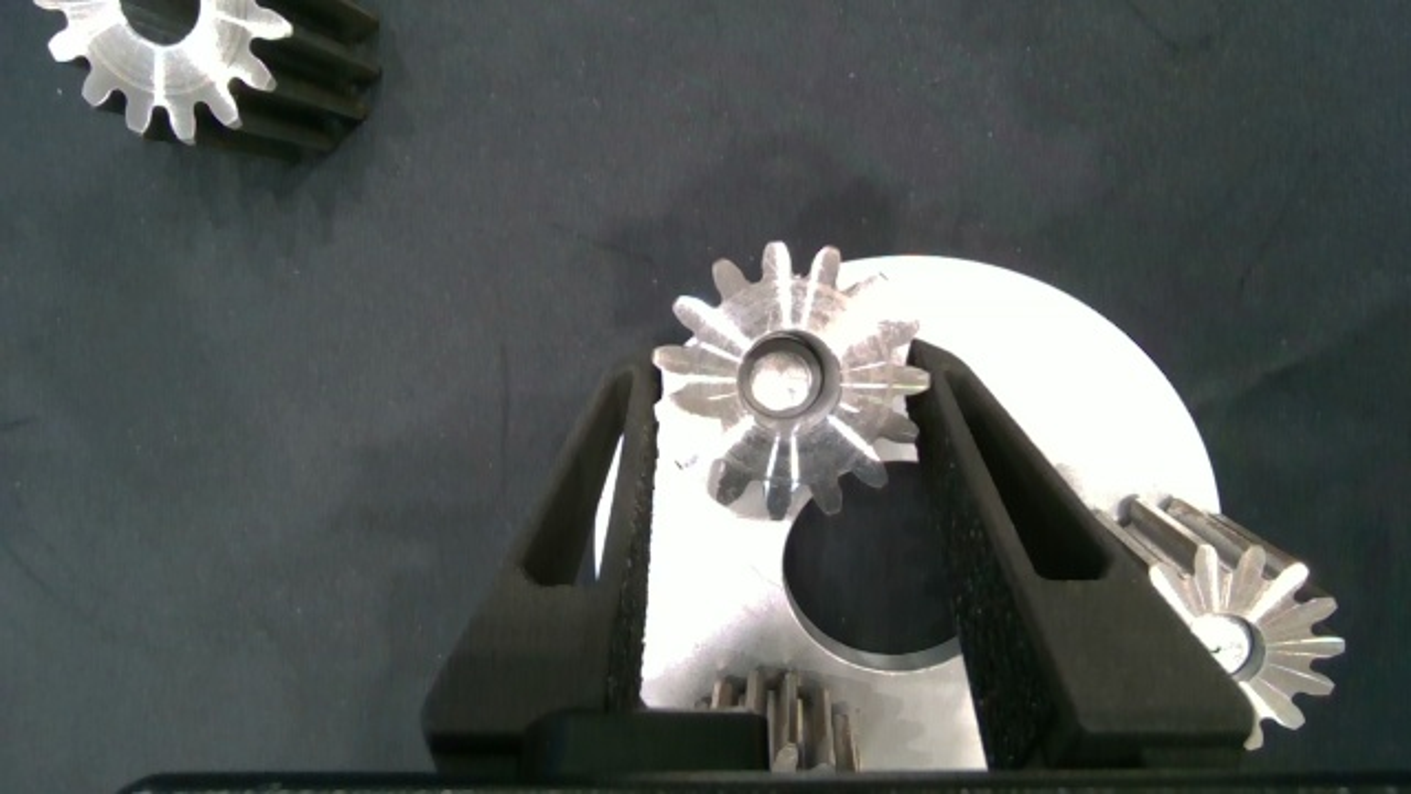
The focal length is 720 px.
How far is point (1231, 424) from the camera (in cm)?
15.4
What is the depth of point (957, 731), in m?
0.165
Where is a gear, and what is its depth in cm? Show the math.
Position in the image: (790, 367)
Edges: (717, 418), (901, 322)
Size in pixels = √((901 − 717)² + (418 − 322)²) = 208 px
True size ≈ 3.1 cm
Depth = focal length × true size / size in pixels = 720 × 3.1 / 208 = 10.7 cm
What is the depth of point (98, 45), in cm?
13.1
